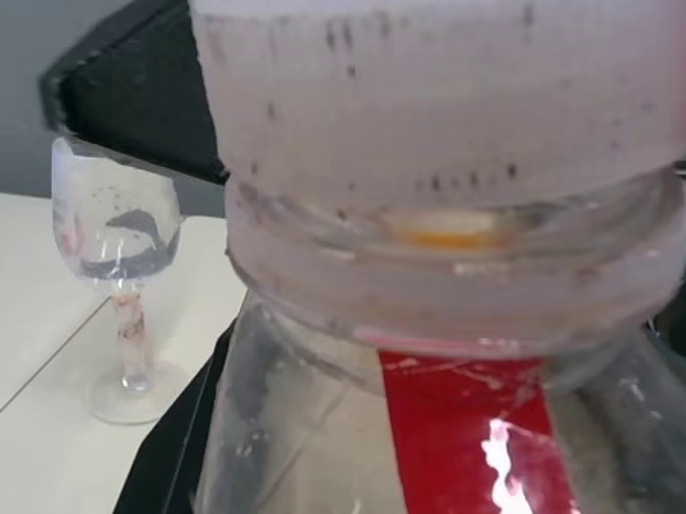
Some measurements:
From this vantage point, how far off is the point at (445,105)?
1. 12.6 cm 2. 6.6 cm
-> 2.
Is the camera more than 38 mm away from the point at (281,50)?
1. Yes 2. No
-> 1.
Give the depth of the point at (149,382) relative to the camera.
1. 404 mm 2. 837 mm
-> 1.
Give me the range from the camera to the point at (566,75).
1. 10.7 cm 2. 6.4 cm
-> 2.
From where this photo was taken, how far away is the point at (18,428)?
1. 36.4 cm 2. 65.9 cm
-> 1.
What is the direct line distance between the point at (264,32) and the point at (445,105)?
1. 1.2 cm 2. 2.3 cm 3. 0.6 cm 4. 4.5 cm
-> 2.
